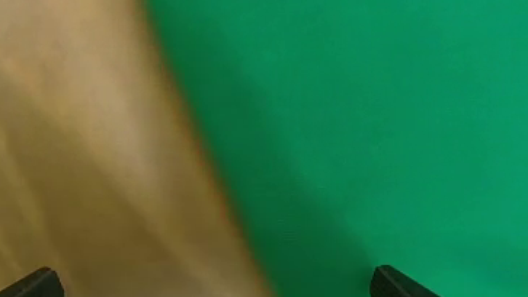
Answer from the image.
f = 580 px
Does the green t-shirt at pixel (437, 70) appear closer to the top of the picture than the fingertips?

Yes.

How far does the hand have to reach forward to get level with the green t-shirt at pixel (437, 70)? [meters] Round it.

~0.07 m.

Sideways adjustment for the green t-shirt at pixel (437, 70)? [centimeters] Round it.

Right: 7 cm.

